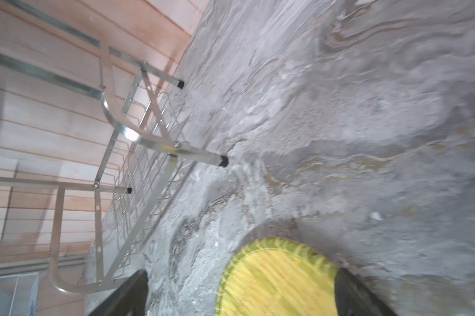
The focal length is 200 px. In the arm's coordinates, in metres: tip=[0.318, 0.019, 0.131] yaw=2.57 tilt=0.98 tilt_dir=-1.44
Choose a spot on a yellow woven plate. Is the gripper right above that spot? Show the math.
Yellow woven plate: at (275, 307)
Where the gripper would land: (244, 280)
Error right in the picture ≈ -0.066 m (as if seen from straight overhead; perspective puts the point's pixel right of the landing spot)
Error up in the picture ≈ -0.058 m
Picture right, in the arm's axes = (cos(yaw), sin(yaw)) = (cos(2.57), sin(2.57)) = (-0.841, 0.541)
Picture up, in the arm's axes = (-sin(yaw), cos(yaw)) = (-0.541, -0.841)
Move = error right × picture right + error up × picture up = -0.066 × (-0.841, 0.541) + (-0.058) × (-0.541, -0.841) = (0.087, 0.013) m
Goal = tip + move = (0.318, 0.019) + (0.087, 0.013) = (0.405, 0.032) m
Distance to move = √(0.087² + 0.013²) = 0.088 m
Lined up (within 0.02 m)? 0.088 ≥ 0.02, so no
